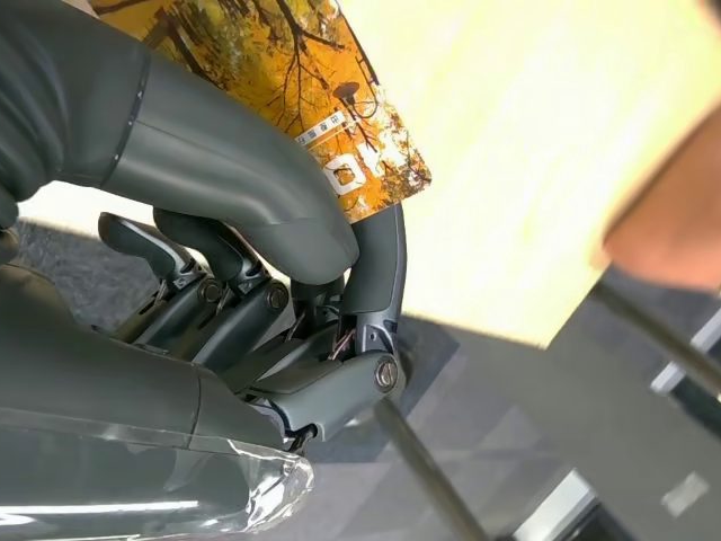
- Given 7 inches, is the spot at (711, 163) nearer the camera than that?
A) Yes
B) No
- B
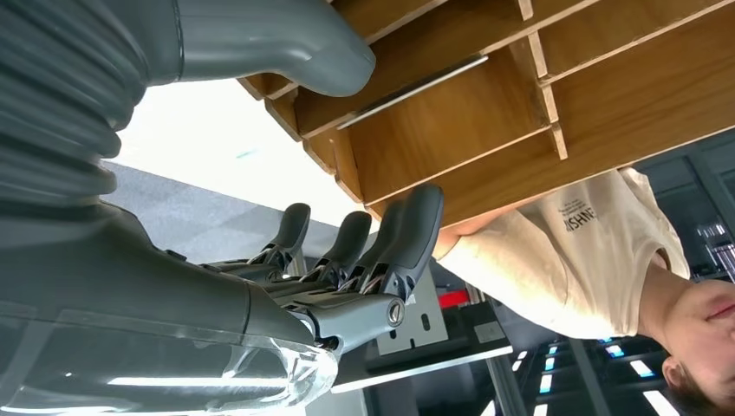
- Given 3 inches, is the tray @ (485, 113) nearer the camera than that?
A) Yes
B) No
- B
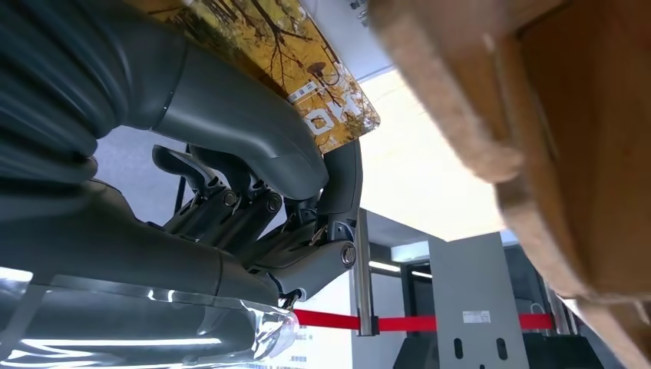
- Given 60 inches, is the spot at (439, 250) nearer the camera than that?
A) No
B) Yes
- B
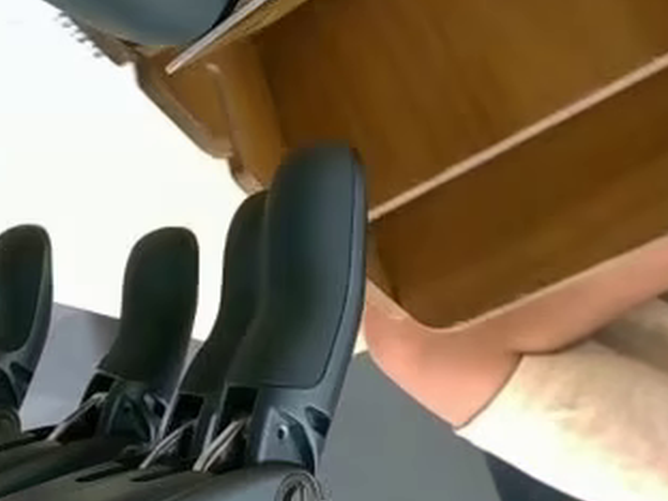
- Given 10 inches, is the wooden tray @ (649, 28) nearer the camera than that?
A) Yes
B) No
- A
